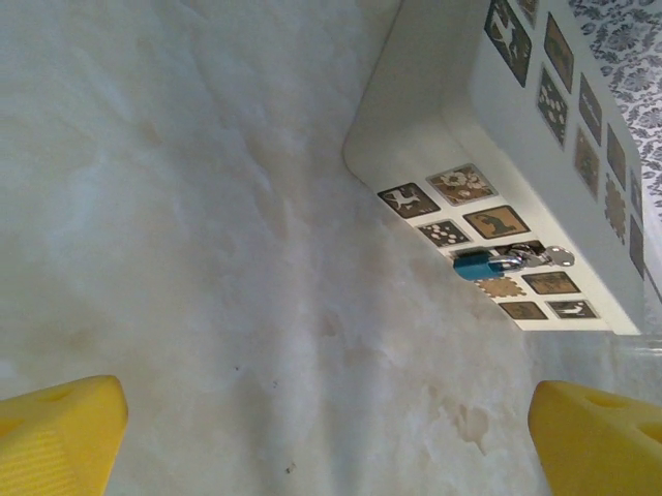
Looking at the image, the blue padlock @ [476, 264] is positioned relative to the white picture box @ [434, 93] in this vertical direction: down.
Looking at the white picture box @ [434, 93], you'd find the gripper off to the left in this shot.
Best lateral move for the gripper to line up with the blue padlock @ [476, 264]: right.
